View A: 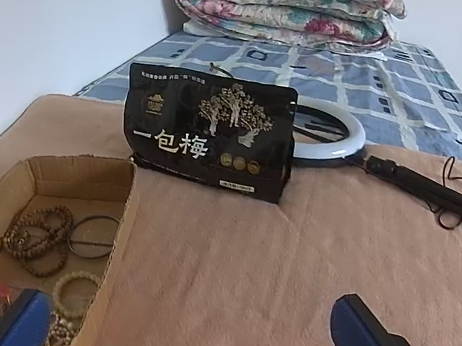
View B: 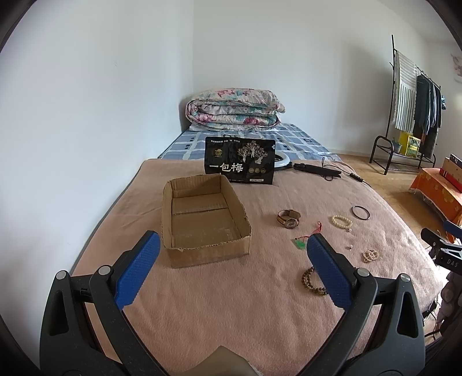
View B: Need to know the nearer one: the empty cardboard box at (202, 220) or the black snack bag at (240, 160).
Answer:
empty cardboard box
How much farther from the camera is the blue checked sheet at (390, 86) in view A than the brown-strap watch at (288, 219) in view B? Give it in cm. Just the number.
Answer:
41.4
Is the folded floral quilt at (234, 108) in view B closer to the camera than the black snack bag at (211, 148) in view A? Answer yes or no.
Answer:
No
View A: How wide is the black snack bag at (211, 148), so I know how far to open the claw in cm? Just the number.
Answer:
14.6
